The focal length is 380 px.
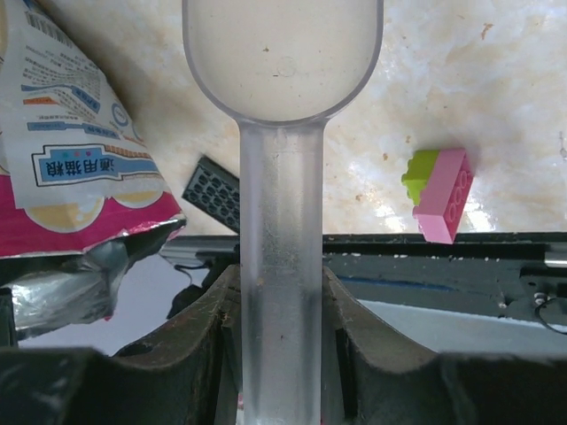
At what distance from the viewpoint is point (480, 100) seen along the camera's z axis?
243mm

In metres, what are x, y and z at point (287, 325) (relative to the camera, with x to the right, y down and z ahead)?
(0.001, 0.033, 0.113)

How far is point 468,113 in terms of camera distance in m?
0.255

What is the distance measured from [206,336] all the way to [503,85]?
0.235 meters

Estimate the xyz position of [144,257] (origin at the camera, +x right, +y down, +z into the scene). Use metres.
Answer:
(-0.130, 0.042, 0.362)

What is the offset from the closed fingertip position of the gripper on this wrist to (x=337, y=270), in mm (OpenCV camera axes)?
(79, 62, 404)

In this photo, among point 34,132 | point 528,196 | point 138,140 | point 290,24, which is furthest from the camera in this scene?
point 138,140

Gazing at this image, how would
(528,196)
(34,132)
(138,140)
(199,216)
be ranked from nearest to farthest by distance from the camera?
(528,196) → (34,132) → (138,140) → (199,216)

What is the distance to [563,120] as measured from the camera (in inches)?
8.98

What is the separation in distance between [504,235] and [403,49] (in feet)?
0.697

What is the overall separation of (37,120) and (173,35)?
131 mm

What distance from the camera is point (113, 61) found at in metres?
0.398

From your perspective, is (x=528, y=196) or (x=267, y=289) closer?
(x=267, y=289)

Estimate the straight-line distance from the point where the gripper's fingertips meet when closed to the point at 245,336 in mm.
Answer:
39

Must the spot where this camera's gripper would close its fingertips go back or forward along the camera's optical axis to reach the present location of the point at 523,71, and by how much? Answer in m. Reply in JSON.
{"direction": "forward", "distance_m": 0.068}

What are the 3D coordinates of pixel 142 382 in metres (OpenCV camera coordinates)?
(-0.016, 0.019, 0.043)

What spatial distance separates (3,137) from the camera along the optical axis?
29.5 centimetres

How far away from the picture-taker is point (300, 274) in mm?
111

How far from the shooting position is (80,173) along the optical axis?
321 mm

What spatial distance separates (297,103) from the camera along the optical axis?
4.07 inches

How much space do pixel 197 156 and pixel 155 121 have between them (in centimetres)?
6.2

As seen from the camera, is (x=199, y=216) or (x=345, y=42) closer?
(x=345, y=42)

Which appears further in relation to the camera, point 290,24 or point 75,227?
point 75,227

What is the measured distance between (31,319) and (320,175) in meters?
0.376

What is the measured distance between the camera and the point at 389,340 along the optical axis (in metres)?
0.076

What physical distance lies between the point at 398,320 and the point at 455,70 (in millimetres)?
436

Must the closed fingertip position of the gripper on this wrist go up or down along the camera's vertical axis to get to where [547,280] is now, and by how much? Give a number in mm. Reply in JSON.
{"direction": "down", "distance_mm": 42}
